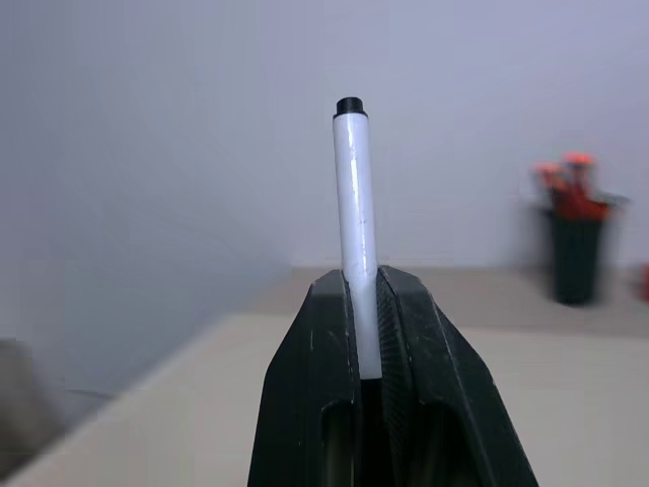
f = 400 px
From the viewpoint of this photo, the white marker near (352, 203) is 0.101 m away.
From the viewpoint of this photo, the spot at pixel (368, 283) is 0.094 m away.
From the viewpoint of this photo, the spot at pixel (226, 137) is 0.779 m away.
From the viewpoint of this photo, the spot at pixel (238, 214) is 0.822 m away.
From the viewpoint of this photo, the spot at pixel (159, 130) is 0.821 m away.
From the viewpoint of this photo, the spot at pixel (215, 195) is 0.825 m away.
